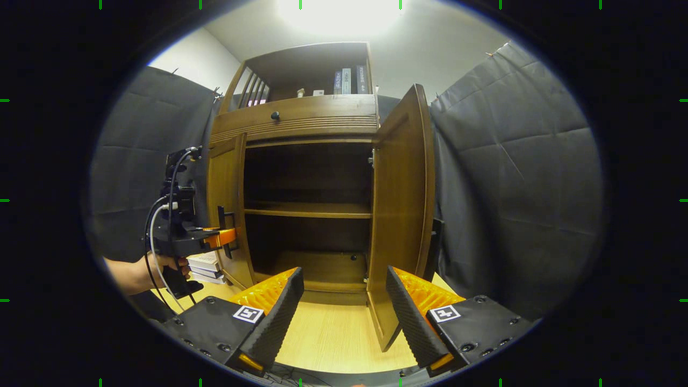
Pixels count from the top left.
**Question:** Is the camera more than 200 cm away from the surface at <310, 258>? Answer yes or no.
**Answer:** No

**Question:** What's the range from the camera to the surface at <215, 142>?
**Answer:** 44.1 cm

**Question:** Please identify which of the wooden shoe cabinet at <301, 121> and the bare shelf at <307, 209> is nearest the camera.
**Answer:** The wooden shoe cabinet

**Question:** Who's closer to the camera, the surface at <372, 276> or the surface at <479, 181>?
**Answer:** The surface at <372, 276>

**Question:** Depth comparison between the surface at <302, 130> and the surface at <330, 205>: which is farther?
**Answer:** The surface at <330, 205>

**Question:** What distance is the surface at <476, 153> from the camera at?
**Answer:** 73.2 cm

